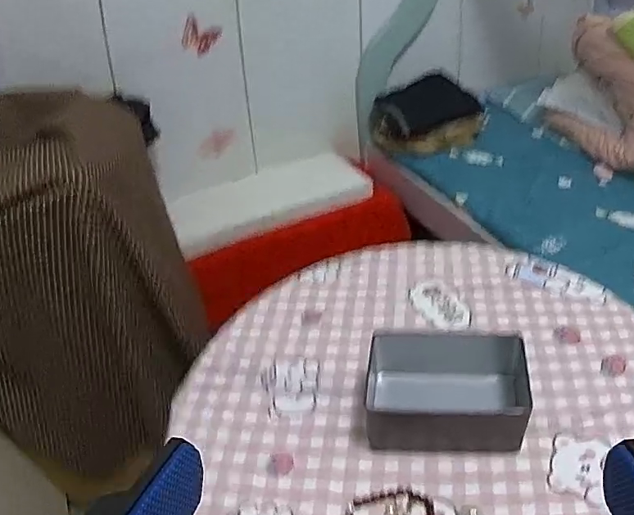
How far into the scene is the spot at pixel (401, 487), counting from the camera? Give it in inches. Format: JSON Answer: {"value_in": 15.9}
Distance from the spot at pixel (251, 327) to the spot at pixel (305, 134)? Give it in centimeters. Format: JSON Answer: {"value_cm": 118.9}
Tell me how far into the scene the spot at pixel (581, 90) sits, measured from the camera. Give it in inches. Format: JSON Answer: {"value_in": 57.1}
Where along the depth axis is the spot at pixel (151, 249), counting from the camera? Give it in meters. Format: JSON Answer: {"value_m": 0.912}
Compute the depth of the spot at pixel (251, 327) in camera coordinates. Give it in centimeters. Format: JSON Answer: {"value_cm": 59.7}
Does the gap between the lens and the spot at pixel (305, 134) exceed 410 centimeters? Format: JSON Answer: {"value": false}
